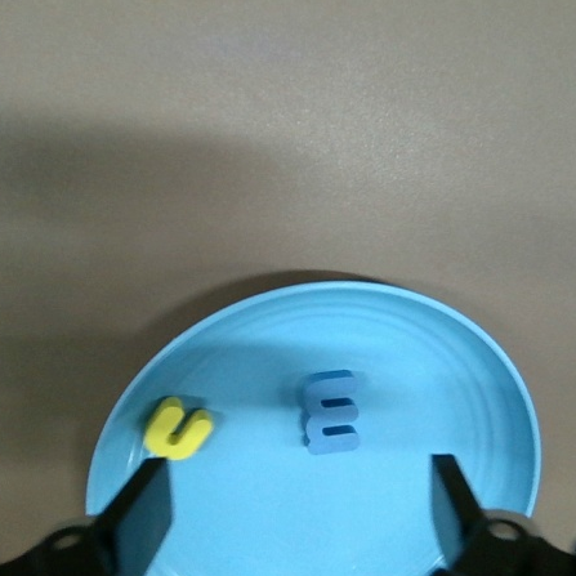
[request] what's the side-to-side gap from the fingers to the blue plate at (272,516)
Measure in millimetres.
[reply] left: 17
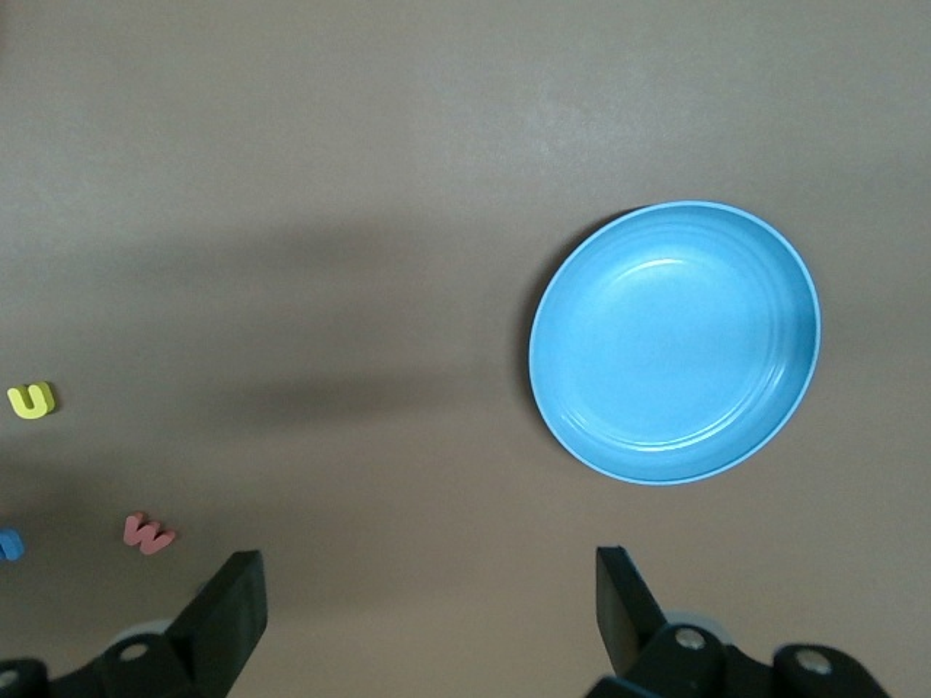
[request] what's the side-to-side gap from the fingers to the yellow-green u-shaped letter at (34,400)
Measure in millimetres.
[reply] left: 288
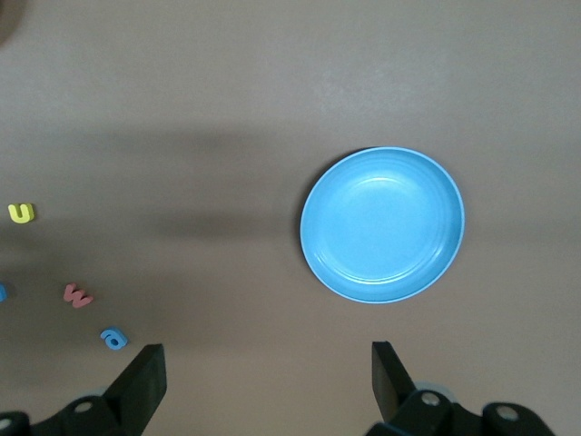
[request] what's the side-to-side gap from the fingers to the blue plate at (382,222)
Measure in millimetres.
[reply] right: 126
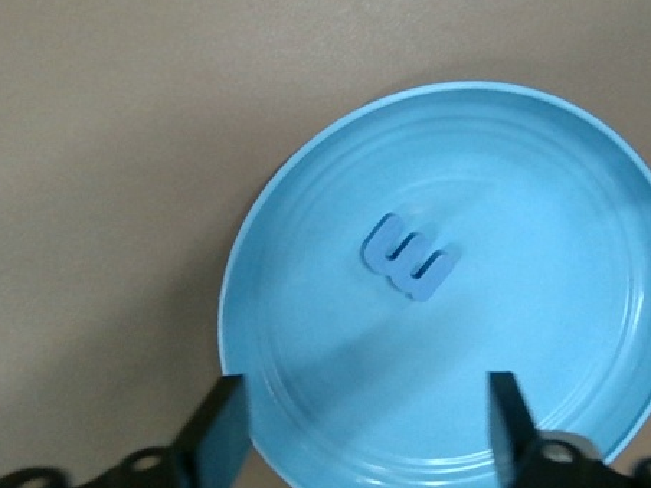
[request] what's the side-to-side gap from the fingers to the blue plate at (467,229)
Measure in millimetres.
[reply] right: 39
